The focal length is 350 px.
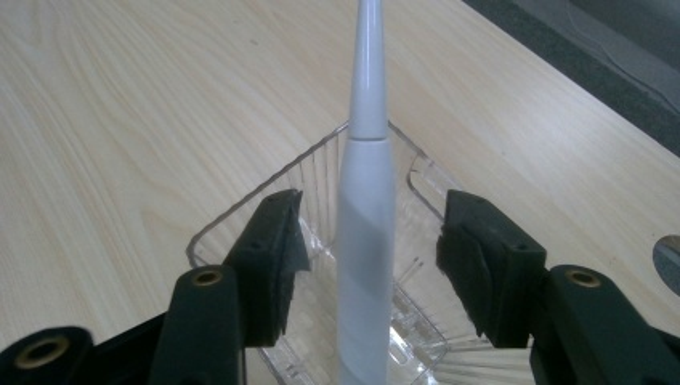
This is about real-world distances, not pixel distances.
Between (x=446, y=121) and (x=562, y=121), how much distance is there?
0.098m

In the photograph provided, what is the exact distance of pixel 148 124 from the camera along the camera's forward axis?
0.880 ft

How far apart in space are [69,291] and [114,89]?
16.1cm

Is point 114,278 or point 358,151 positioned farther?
point 114,278

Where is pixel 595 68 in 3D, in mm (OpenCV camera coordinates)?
(670, -324, 904)

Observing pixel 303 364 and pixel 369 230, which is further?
pixel 303 364

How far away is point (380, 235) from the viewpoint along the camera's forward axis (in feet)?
0.428

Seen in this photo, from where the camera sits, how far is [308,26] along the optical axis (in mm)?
322

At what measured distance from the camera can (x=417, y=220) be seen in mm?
161

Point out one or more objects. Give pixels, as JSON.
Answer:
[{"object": "clear plastic holder", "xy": [241, 223]}]

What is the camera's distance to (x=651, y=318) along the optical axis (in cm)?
22.2

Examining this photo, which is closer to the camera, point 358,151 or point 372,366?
point 358,151

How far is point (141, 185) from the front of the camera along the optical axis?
24.7cm

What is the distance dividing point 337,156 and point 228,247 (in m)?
0.058

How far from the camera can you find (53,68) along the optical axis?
0.288 m

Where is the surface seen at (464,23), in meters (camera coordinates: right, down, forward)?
(0.120, -0.162, 0.333)

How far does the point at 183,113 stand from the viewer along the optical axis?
0.900 feet

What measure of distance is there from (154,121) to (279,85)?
102 millimetres
